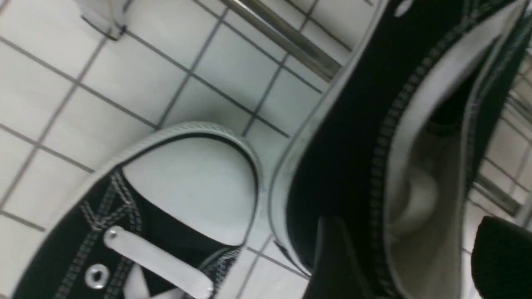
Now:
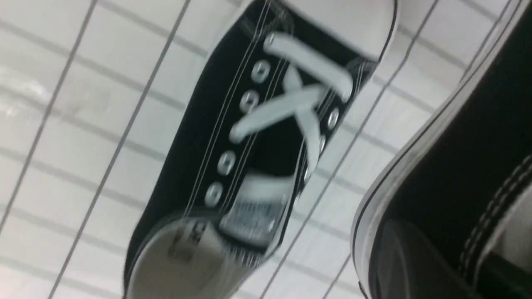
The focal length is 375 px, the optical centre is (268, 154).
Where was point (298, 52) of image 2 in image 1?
[144, 253]
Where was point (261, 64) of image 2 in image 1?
[97, 268]
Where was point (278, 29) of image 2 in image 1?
[122, 224]
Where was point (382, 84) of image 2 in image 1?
[255, 253]
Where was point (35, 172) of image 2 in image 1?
out of view
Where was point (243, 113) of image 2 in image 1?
out of view
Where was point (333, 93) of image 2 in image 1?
[187, 297]
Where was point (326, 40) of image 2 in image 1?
[181, 234]
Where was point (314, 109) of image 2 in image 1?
out of view
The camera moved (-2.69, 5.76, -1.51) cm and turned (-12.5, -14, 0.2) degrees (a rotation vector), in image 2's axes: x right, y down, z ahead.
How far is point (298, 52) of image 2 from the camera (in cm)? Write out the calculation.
In image 1: (144, 253)
Lens distortion: small
With the camera's turn undone = (144, 253) rotated by (12.5, 14, -0.2) degrees = (243, 166)
Shift in y = 166 - 52 = 114 px
Pixels from centre = 166 - 154 = 12 px
Depth = (focal length × move down - pixels from centre × move ahead) / shift = (375 × 5.76 - 12 × (-1.51)) / 114 = (2160 - (-18.12)) / 114 = 2178.12 / 114 = 19.1 cm
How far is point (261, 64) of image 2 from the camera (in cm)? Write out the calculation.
In image 1: (97, 268)
Lens distortion: small
With the camera's turn undone = (97, 268) rotated by (12.5, 14, -0.2) degrees = (203, 178)
Shift in y = 178 - 64 = 114 px
Pixels from centre = 178 - 154 = 24 px
Depth = (focal length × move down - pixels from centre × move ahead) / shift = (375 × 5.76 - 24 × (-1.51)) / 114 = (2160 - (-36.24)) / 114 = 2196.24 / 114 = 19.3 cm
